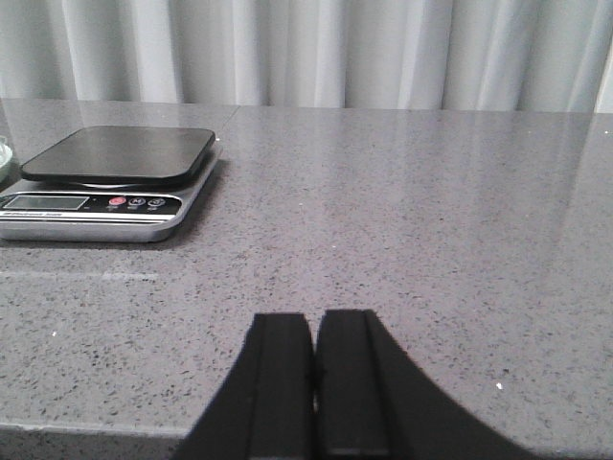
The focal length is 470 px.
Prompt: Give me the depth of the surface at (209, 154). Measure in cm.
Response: 45.7

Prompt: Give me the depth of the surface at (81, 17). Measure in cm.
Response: 73.5

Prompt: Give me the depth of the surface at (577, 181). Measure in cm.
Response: 47.3

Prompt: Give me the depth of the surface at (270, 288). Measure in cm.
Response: 29.2

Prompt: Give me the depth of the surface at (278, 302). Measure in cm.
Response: 27.9

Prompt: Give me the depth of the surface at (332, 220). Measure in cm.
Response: 38.3

